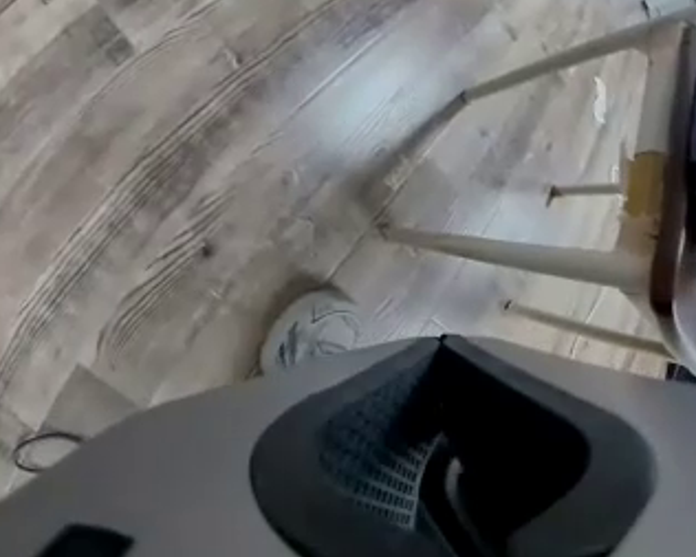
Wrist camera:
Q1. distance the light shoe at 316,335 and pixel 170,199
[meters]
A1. 0.262 m

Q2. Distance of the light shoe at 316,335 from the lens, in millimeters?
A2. 498 mm

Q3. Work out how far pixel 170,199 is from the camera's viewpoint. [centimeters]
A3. 40.9 cm

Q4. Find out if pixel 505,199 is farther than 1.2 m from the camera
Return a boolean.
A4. false

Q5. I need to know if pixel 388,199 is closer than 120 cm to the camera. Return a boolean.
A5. true

